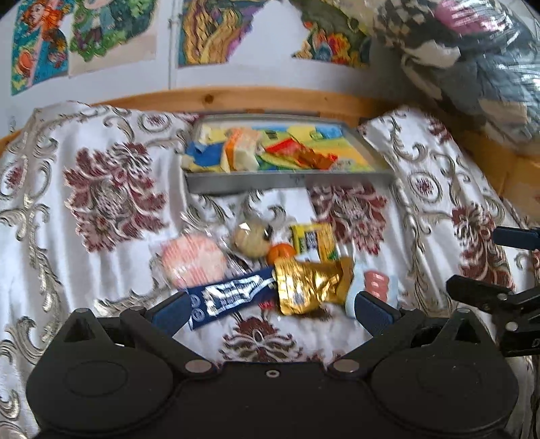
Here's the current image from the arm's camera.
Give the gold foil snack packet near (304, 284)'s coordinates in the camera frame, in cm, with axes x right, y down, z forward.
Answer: 3.4, 5.5, 26.6
